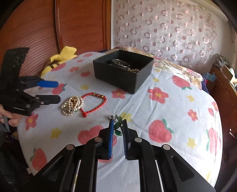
<question>Which is nearest the camera out of point column 125, row 36 and point column 165, row 115?</question>
<answer>I'd say point column 165, row 115.</answer>
<question>Which is nearest the camera out of point column 134, row 128 and point column 54, row 94?</question>
<answer>I'd say point column 134, row 128.</answer>
<question>Which is nearest the camera out of point column 143, row 129 and the black box located at column 123, row 71?</question>
<answer>I'd say point column 143, row 129.</answer>
<question>Which is nearest the camera out of point column 165, row 115 and point column 193, row 98?</question>
<answer>I'd say point column 165, row 115.</answer>
<question>Estimate, in the real 3D scene, the distance from point column 125, row 36 to the black box located at column 123, row 71.</question>
<answer>Best guess: 212.7 centimetres.</answer>
<question>Now find how far point column 143, row 129 is from point column 134, row 128.</question>
<answer>I'd say 1.6 centimetres.</answer>
